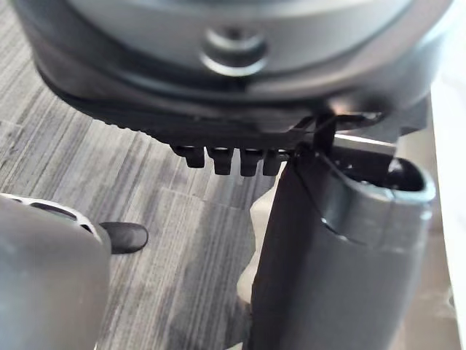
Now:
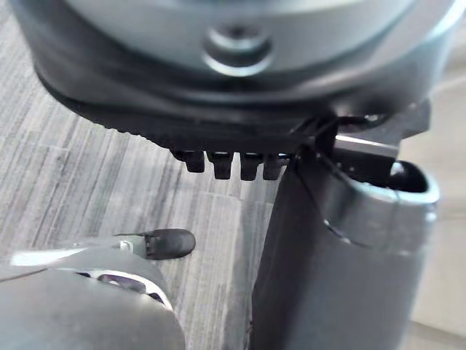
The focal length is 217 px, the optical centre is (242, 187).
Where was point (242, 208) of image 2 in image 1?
[203, 209]
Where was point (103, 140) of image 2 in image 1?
[62, 121]
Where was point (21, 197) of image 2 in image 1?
out of view
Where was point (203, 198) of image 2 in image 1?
[163, 195]
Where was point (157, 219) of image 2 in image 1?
[109, 211]
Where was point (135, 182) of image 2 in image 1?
[91, 170]
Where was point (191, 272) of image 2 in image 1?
[138, 271]
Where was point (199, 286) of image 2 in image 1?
[146, 286]
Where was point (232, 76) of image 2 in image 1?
moved
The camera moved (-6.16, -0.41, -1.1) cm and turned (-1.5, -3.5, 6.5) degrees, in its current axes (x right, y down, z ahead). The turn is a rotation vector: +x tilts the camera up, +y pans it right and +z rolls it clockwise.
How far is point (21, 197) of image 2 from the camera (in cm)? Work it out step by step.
In image 1: out of view, so can't triangulate
Estimated depth ~ 48.5 cm
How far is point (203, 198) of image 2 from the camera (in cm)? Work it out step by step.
In image 1: (163, 195)
Lens distortion: small
Corrected for the turn = (163, 195) rotated by (1.5, 3.5, -6.5) degrees = (179, 197)
Disparity in x = 179 - 203 = -24 px
Pixels from centre = 179 - 242 = -63 px
Depth = (focal length * move right - pixels from centre * move ahead) / disparity = (217 * (-6.16) - (-63) * (-1.1)) / (-24) = (-1336.72 - 69.3) / (-24) = -1406.02 / (-24) = 58.6 cm
